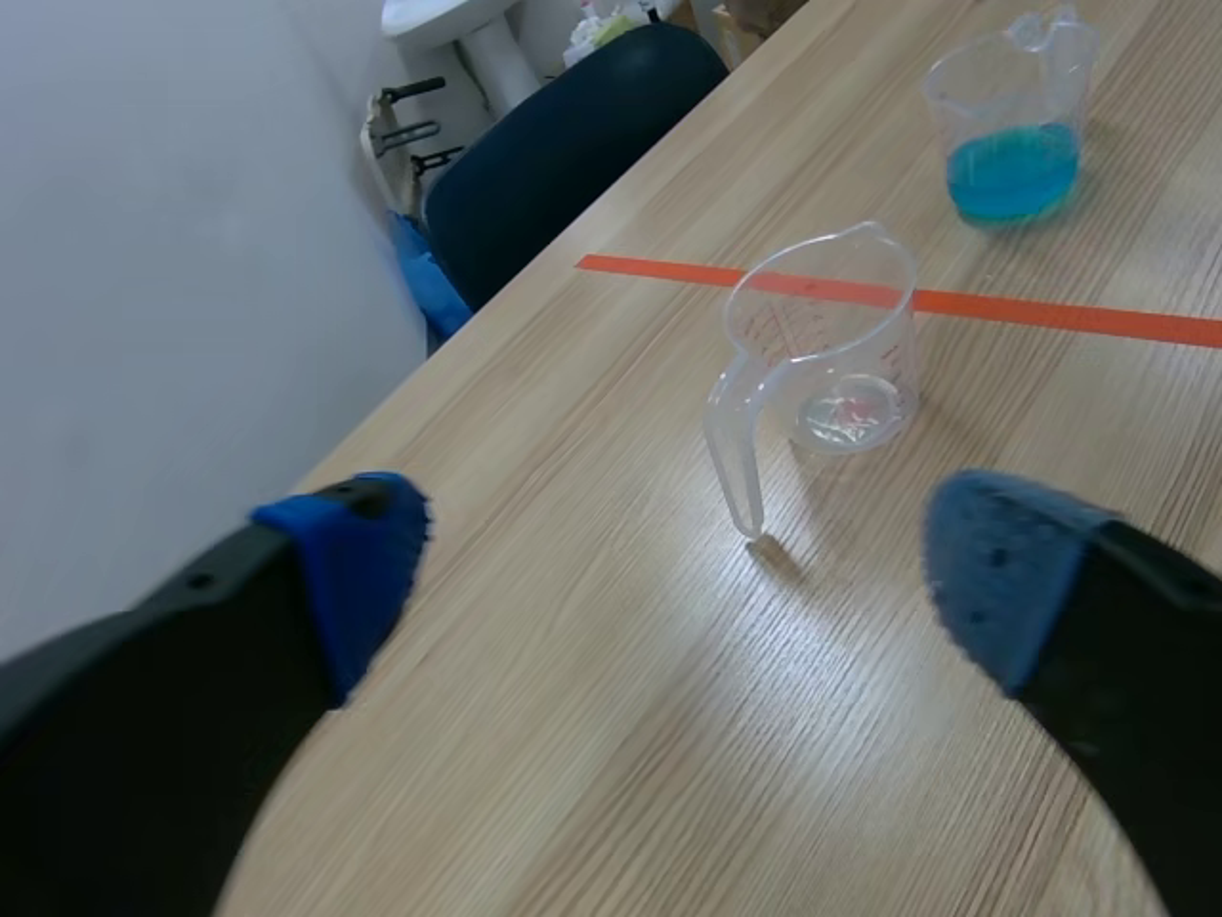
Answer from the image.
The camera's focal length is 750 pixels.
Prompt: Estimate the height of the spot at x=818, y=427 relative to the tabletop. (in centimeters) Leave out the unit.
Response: 3.0

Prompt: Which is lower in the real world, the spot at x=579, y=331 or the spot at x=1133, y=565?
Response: spot at x=579, y=331

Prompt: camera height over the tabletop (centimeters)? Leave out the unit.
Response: 30.7

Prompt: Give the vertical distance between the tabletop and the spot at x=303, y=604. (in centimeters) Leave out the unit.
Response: 25.0

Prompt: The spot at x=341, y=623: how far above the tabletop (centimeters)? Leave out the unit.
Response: 24.1

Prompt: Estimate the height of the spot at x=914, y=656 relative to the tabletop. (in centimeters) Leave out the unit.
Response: 0.0

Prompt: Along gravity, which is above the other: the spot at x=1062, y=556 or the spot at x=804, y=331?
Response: spot at x=1062, y=556

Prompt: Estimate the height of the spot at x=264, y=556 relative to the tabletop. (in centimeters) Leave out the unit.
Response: 25.9

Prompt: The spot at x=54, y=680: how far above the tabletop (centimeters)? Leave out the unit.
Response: 27.3

